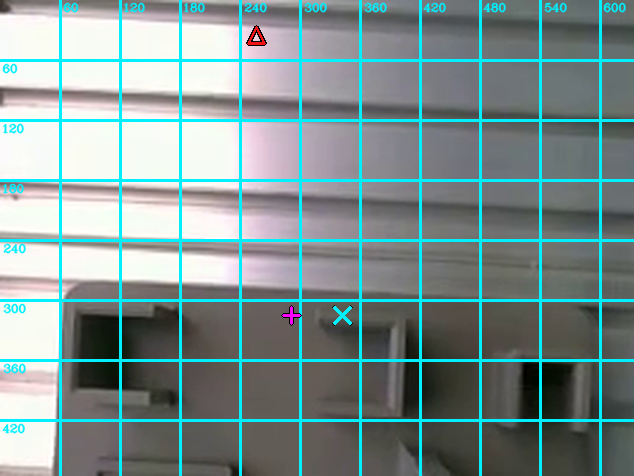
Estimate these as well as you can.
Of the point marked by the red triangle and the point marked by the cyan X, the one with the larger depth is the point marked by the red triangle.
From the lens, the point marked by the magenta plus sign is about 16 inches away.
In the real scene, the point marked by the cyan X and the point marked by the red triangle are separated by 5 inches, point to point.
